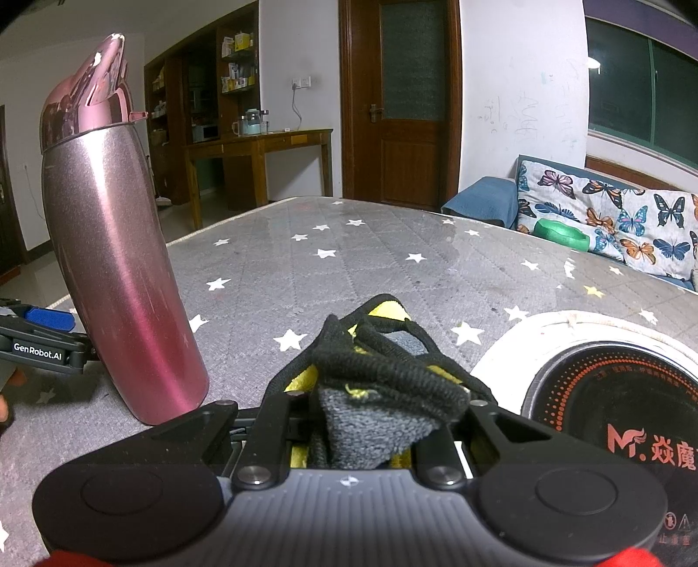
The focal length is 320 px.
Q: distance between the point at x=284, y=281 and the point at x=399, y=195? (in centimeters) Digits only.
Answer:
229.1
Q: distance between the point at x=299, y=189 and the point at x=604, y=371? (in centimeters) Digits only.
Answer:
260.1
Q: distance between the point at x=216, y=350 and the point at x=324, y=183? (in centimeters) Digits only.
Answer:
233.1
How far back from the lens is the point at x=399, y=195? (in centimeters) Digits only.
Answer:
239.4
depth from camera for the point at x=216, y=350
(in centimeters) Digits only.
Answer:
20.8
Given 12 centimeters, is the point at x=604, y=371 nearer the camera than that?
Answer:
No.
